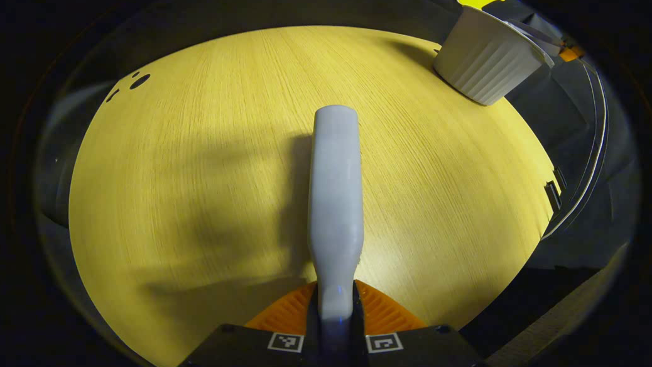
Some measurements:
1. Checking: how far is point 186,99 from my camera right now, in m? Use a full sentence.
The estimated depth of point 186,99 from the camera is 0.208m.
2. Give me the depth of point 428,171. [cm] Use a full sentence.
The range from the camera to point 428,171 is 21.9cm.
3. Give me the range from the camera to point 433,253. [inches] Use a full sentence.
The depth of point 433,253 is 7.1in.
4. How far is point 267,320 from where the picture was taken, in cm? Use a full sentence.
The distance between the lens and point 267,320 is 8.1cm.
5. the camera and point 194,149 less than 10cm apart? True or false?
false
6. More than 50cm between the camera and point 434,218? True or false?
false
